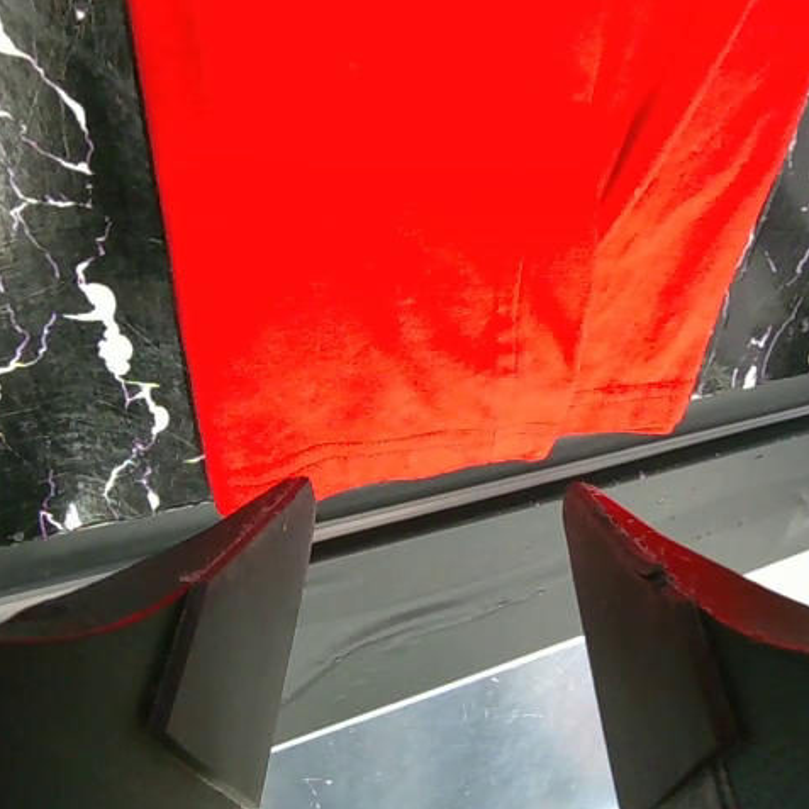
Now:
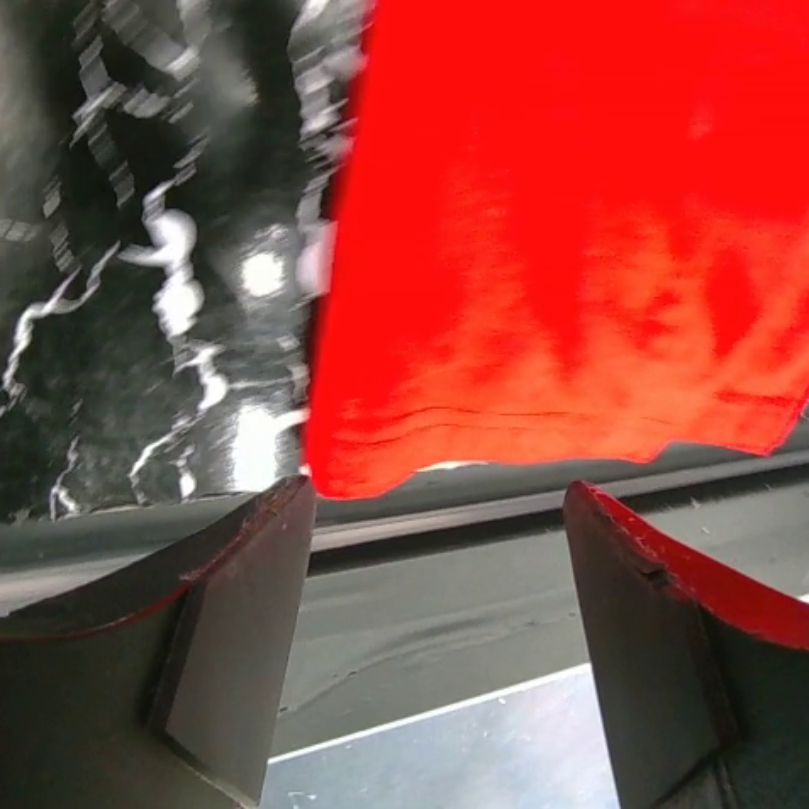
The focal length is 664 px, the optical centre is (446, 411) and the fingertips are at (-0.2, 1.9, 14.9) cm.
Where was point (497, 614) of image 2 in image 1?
[469, 595]
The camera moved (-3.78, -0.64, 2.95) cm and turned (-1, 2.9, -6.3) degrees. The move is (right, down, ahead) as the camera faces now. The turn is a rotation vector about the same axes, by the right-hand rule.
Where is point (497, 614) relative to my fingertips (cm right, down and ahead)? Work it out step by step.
Same point in image 1: (469, 595)
Lens distortion: small
Corrected for the turn = (469, 595) rotated by (1, -2.9, 6.3) degrees = (416, 582)
Disparity in x = 416 - 497 = -81 px
Pixels from centre = 416 - 446 = -30 px
Depth = (focal length * move right - pixels from centre * move ahead) / disparity = (664 * (-3.78) - (-30) * 2.95) / (-81) = (-2509.92 - (-88.5)) / (-81) = -2421.42 / (-81) = 29.9 cm
Right of the camera = (x - centre x) * depth / focal length = (497 - 446) * 29.9 / 664 = 2.3 cm
Down from the camera = (y - centre y) * depth / focal length = (614 - 411) * 29.9 / 664 = 9.1 cm
Offset = (right, down, depth) - fingertips = (2.3, 9.1, 29.9) - (-0.2, 1.9, 14.9) = (2.5, 7.2, 15.0) cm
Between the fingers? no
